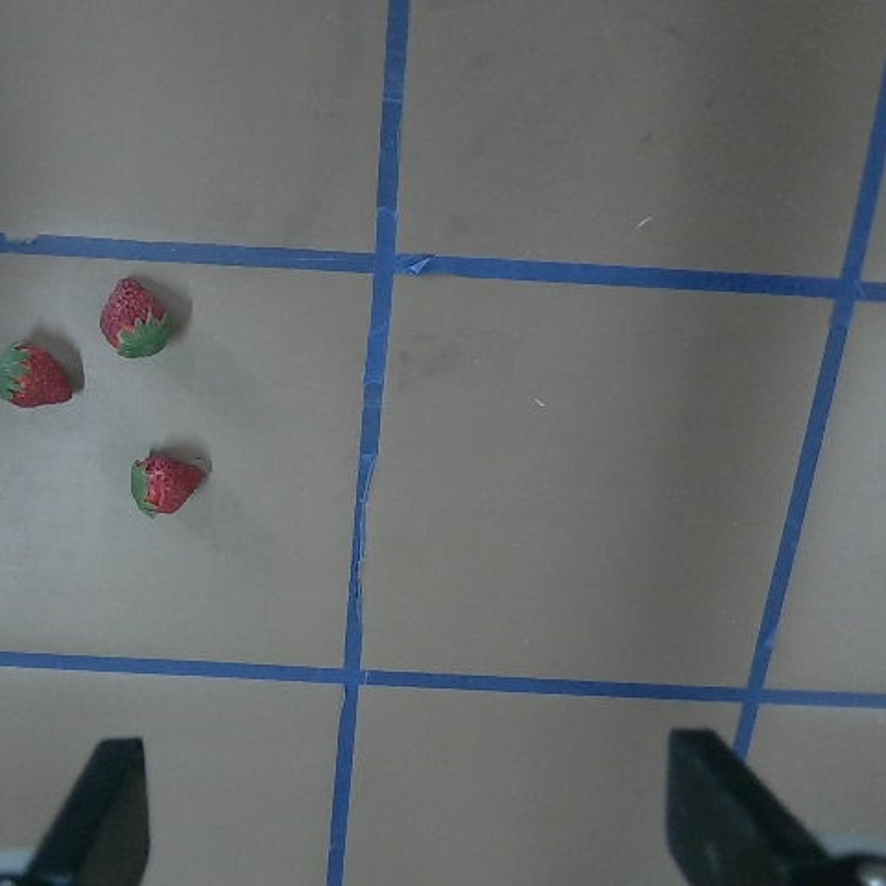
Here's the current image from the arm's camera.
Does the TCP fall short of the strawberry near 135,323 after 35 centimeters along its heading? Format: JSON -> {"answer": false}
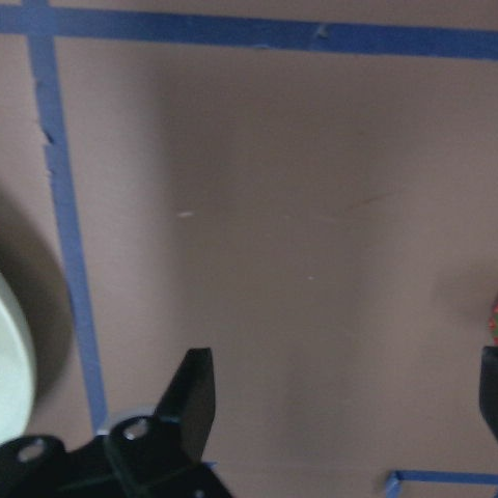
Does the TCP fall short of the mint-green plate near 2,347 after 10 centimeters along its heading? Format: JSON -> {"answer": false}
